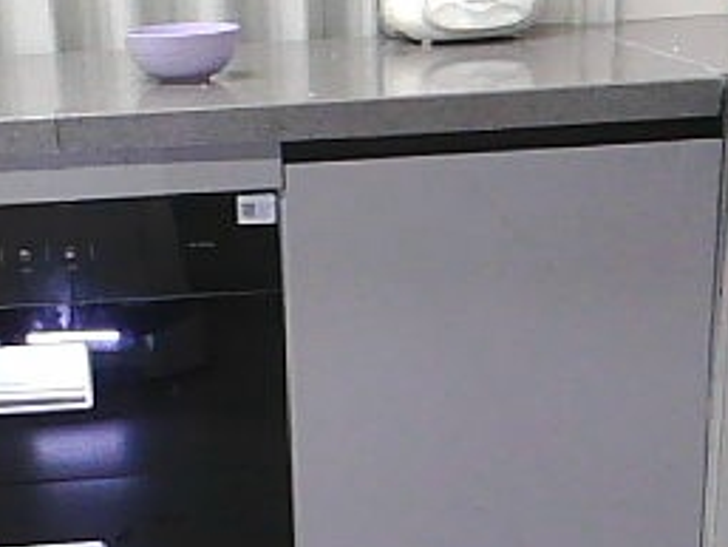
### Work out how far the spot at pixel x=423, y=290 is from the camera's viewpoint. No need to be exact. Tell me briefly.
149 cm.

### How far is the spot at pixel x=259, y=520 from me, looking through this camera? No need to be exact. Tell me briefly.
Looks like 155 cm.

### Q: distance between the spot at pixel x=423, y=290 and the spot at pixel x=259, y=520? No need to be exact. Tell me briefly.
Roughly 32 cm.

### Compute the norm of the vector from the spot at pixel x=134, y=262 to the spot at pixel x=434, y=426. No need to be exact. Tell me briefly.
About 37 cm apart.

